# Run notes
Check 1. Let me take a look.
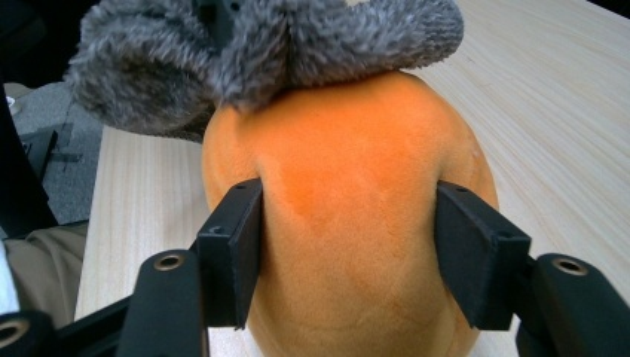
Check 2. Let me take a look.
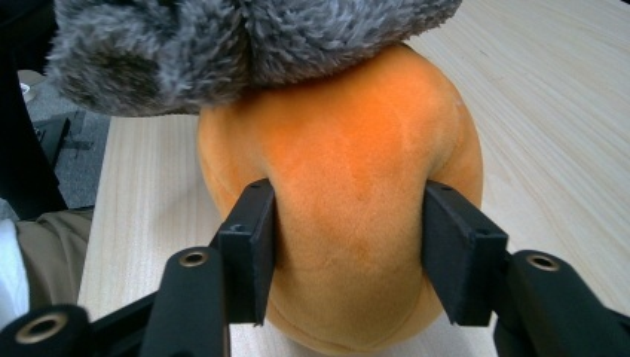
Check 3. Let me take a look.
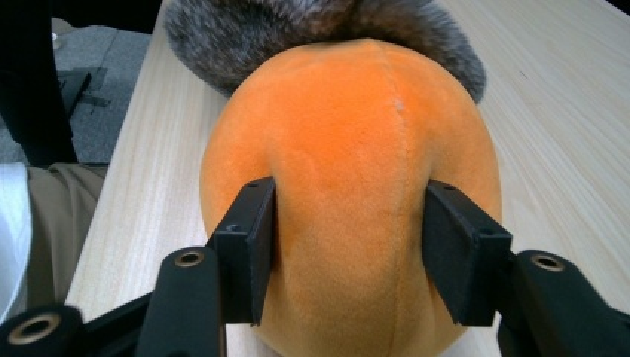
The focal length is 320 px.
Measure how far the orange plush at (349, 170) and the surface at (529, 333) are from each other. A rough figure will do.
2 inches.

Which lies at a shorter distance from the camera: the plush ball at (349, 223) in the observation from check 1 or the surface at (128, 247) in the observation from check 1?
The plush ball at (349, 223) in the observation from check 1.

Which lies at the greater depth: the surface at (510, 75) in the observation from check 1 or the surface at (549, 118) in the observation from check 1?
The surface at (510, 75) in the observation from check 1.

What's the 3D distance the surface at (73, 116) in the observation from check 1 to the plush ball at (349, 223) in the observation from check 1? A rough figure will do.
62 inches.

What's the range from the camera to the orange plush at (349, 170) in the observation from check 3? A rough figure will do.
3 inches.

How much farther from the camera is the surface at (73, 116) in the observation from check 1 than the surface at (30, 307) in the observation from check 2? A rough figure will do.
42 inches.

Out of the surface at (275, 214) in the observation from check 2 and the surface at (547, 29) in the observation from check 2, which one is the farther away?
The surface at (547, 29) in the observation from check 2.

